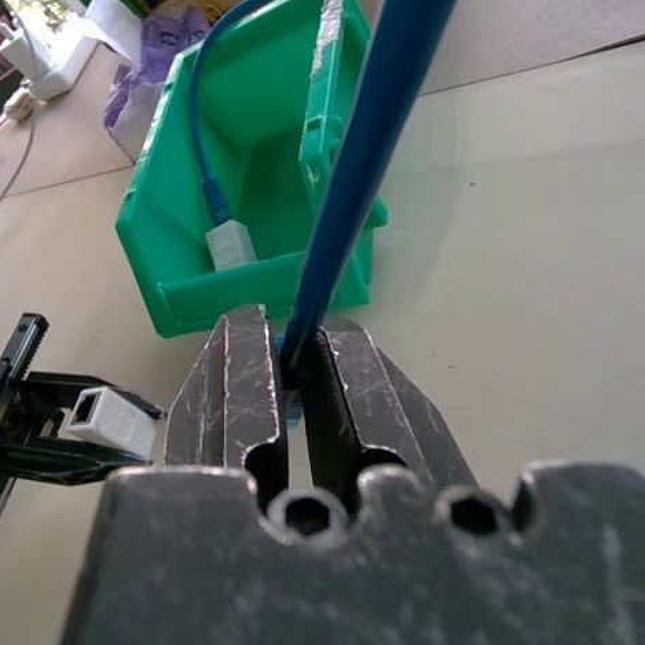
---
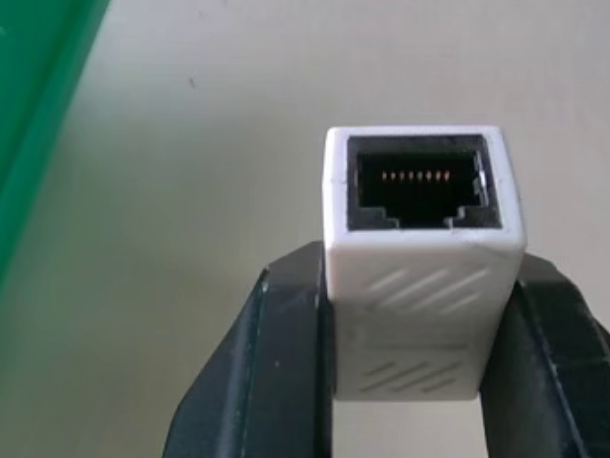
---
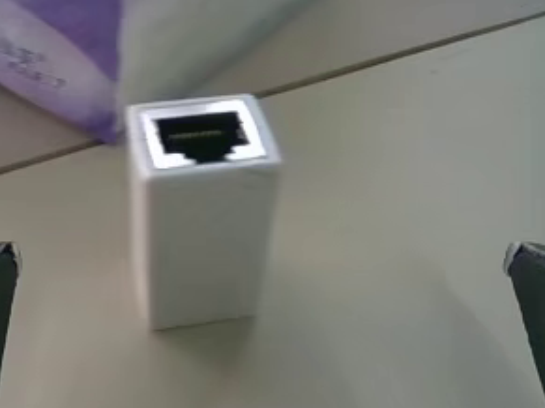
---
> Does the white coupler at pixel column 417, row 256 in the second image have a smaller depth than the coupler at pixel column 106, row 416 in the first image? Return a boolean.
true
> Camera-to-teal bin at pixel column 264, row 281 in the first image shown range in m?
about 0.25 meters
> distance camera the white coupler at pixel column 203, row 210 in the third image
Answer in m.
about 0.11 meters
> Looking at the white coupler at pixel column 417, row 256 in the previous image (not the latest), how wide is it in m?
about 0.02 meters
